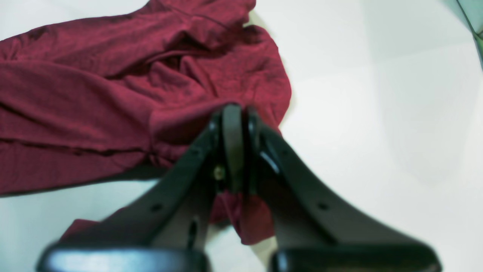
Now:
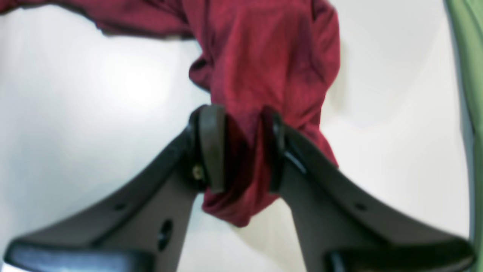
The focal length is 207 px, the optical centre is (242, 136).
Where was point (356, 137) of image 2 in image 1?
[422, 195]
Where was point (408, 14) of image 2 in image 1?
[454, 72]
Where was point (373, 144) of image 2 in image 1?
[440, 201]
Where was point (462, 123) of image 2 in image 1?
out of view
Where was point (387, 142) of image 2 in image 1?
[455, 199]
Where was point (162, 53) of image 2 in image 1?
hidden
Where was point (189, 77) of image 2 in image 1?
hidden
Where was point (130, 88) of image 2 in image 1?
hidden
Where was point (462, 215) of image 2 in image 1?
out of view
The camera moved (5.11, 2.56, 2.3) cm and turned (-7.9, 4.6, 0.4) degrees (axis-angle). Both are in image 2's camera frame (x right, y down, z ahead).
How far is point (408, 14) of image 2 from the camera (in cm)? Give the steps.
Same point in image 1: (454, 72)
Lens distortion: small
Without the rotation = (454, 72) rotated by (7.9, -4.6, -0.4) degrees = (432, 44)
Parallax in y = 44 - 14 = 30 px
Pixels from centre = 44 - 136 = -92 px
Depth = (focal length × move down - pixels from centre × move ahead) / parallax = (207 × 2.56 - (-92) × 2.3) / 30 = (529.92 - (-211.6)) / 30 = 741.52 / 30 = 24.7 cm
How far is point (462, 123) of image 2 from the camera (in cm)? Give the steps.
Same point in image 1: out of view, so can't triangulate
Depth ≈ 20.4 cm
